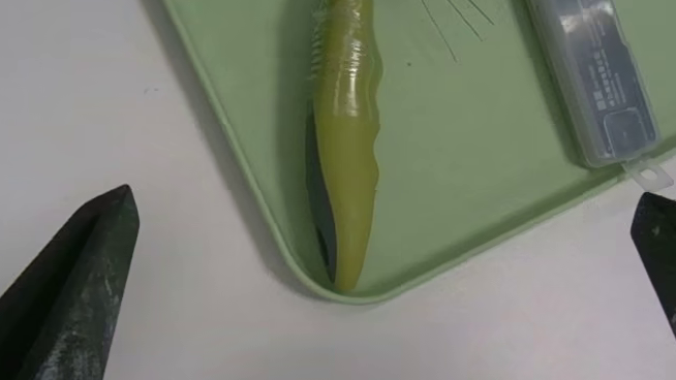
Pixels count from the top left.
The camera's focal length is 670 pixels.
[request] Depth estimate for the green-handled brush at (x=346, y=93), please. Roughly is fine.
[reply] 260 mm
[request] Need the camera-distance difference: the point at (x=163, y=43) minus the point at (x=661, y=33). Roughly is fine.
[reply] -46 mm
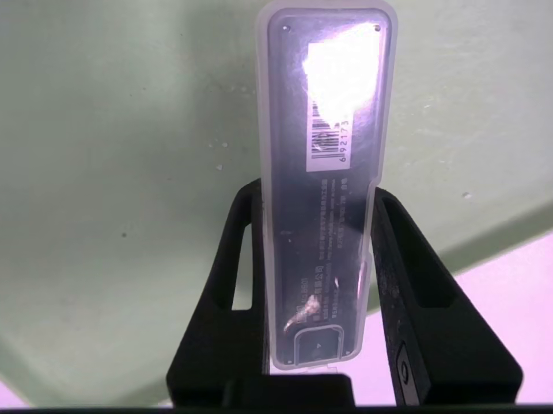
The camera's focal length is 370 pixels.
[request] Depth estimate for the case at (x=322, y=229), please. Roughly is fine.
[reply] 134 mm
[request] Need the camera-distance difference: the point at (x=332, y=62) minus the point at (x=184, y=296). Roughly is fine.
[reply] -75 mm
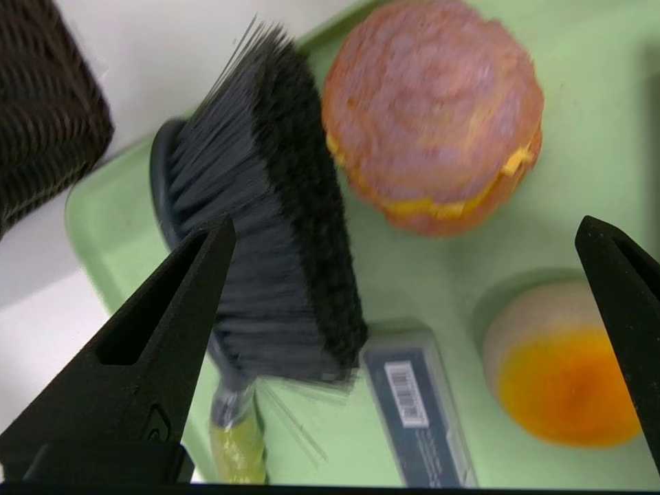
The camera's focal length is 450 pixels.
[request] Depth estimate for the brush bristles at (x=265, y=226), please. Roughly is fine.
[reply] 168 mm
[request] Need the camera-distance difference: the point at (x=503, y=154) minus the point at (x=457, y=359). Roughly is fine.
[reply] -77 mm
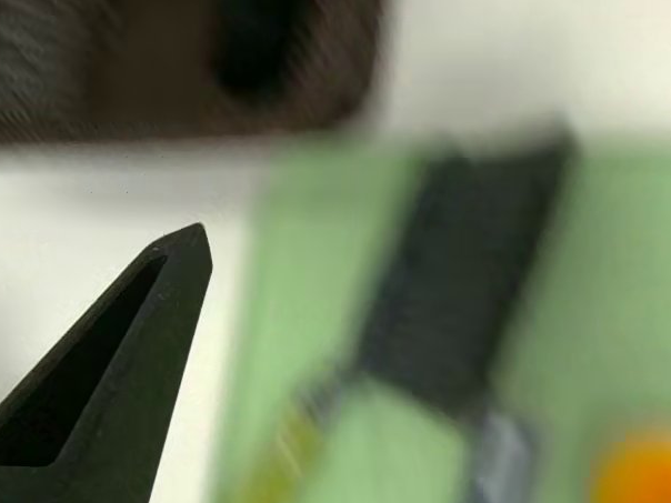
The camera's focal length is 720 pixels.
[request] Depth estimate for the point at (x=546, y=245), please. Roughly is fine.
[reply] 349 mm
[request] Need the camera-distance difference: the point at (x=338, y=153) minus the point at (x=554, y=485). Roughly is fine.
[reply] 106 mm
